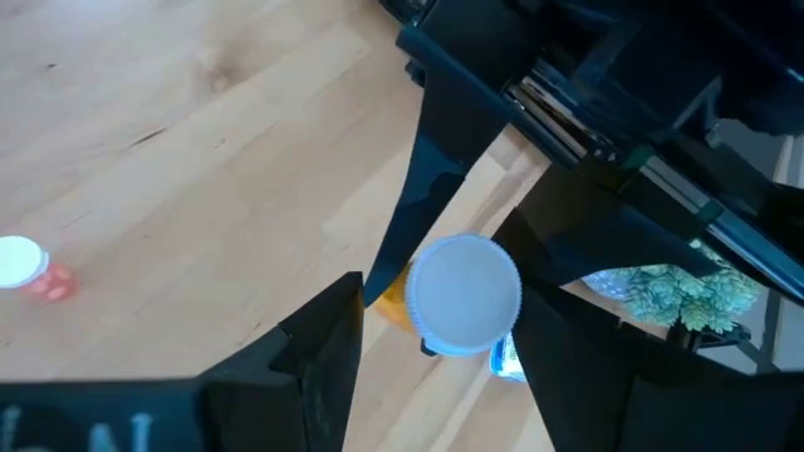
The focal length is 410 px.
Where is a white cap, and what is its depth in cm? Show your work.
Position in the image: (465, 284)
Opposite edges: (449, 237), (478, 351)
Size in pixels = √((478 − 449)² + (351 − 237)²) = 118 px
Actual size ≈ 2.7 cm
Distance = focal length × actual size ÷ size in pixels = 410 × 2.7 ÷ 118 = 9.4 cm
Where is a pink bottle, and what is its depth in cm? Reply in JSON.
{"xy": [32, 274], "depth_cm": 20.9}
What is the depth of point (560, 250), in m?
0.110
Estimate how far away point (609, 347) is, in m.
0.066
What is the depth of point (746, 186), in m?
0.098
